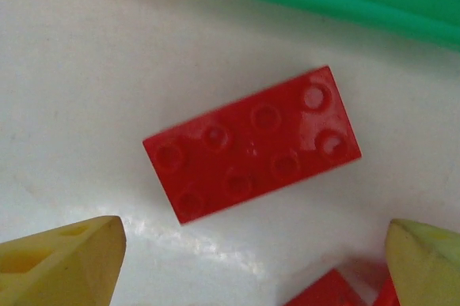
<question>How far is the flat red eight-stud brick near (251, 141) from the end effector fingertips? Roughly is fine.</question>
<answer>approx. 3 centimeters</answer>
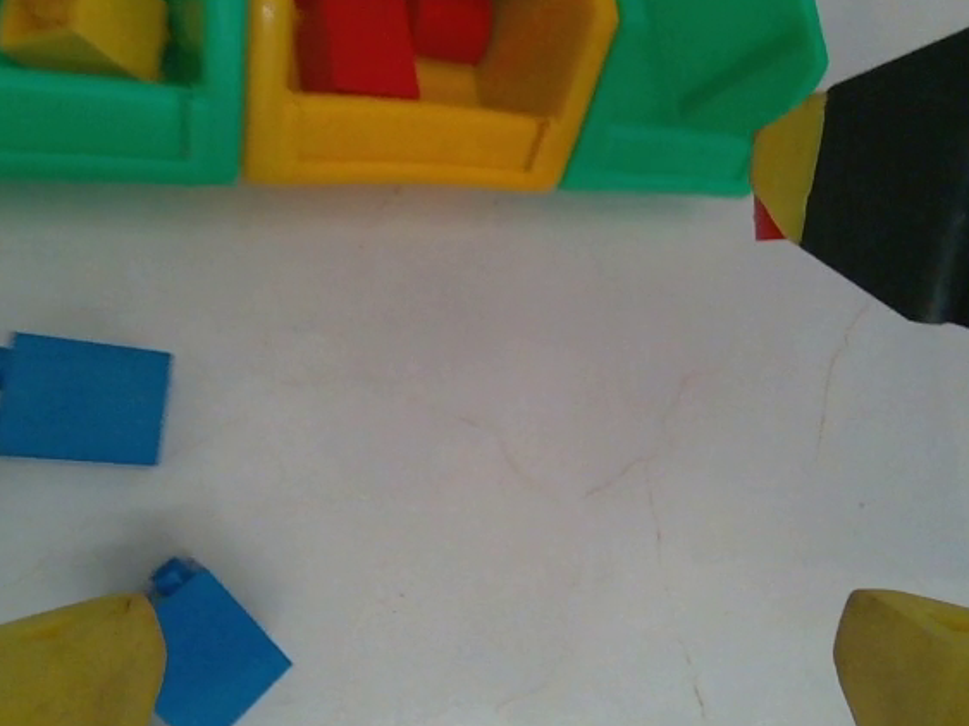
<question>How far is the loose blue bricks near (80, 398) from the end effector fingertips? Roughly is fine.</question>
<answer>approx. 14 centimeters</answer>
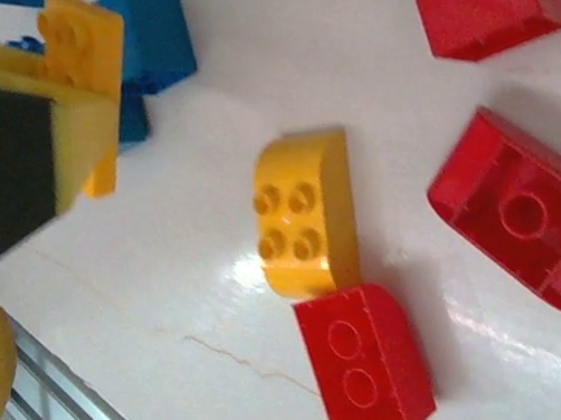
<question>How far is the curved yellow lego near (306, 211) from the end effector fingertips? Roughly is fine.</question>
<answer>approx. 12 centimeters</answer>
